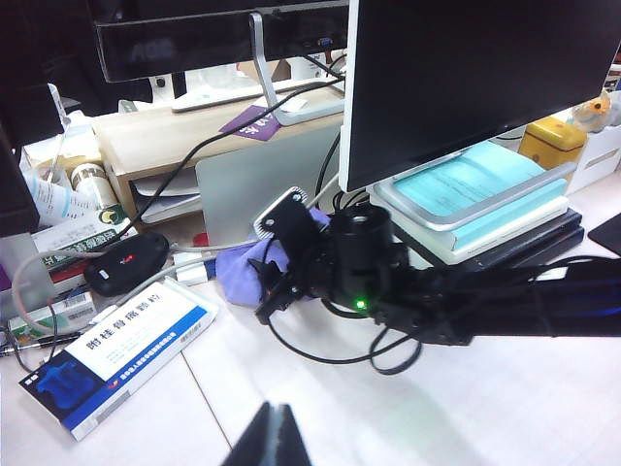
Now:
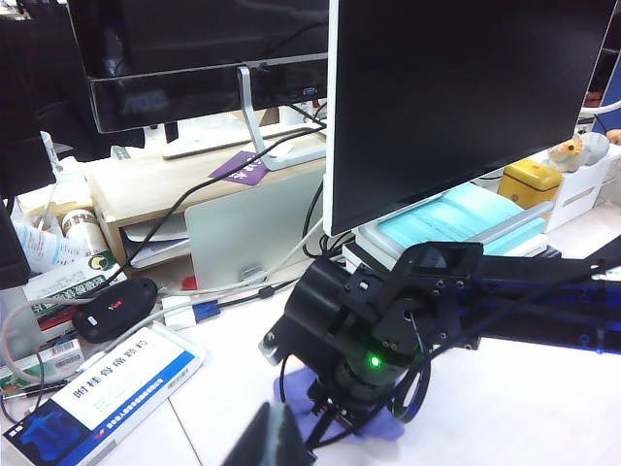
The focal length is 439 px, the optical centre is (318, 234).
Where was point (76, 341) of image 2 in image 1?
[88, 294]
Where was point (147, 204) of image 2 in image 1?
[156, 158]
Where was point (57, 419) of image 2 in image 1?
[71, 370]
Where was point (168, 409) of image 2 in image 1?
[181, 362]
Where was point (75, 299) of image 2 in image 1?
[86, 252]
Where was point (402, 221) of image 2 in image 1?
[419, 180]
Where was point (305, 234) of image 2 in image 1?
[318, 190]
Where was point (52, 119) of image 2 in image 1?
[60, 73]
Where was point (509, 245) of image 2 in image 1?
[530, 206]
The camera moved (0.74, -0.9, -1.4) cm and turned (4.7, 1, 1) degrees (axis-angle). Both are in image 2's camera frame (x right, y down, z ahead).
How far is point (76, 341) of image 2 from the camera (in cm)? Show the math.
Match in image 1: (88, 294)
Lens distortion: small
Corrected for the turn = (88, 294) rotated by (-4.7, -1, -1) degrees = (76, 336)
Parallax in y = 336 - 341 = -5 px, too small to triangulate
Estimated depth ~ 56.6 cm
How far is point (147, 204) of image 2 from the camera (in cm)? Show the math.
Match in image 1: (156, 158)
Lens distortion: small
Corrected for the turn = (156, 158) rotated by (-4.7, -1, -1) degrees = (148, 197)
Parallax in y = 197 - 204 = -7 px, too small to triangulate
Estimated depth ~ 64.9 cm
